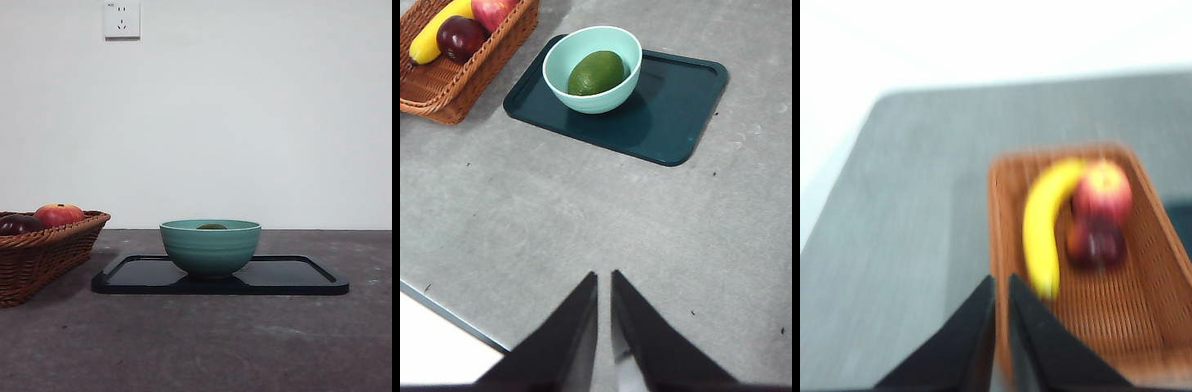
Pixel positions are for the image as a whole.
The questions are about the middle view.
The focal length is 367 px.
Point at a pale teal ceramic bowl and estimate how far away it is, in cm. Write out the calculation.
Pixel: (559, 63)
Edges: (542, 70), (639, 70)
Size in the image = 639 - 542 = 97 px
True size ≈ 11.4 cm
Distance = focal length × true size / size in the image = 367 × 11.4 / 97 = 43.1 cm
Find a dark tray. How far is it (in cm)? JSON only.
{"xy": [678, 107], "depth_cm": 45.3}
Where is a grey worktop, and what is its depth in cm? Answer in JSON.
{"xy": [580, 221], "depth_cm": 40.1}
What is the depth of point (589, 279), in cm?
11.3
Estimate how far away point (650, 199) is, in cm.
39.9
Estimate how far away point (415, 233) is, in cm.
42.9
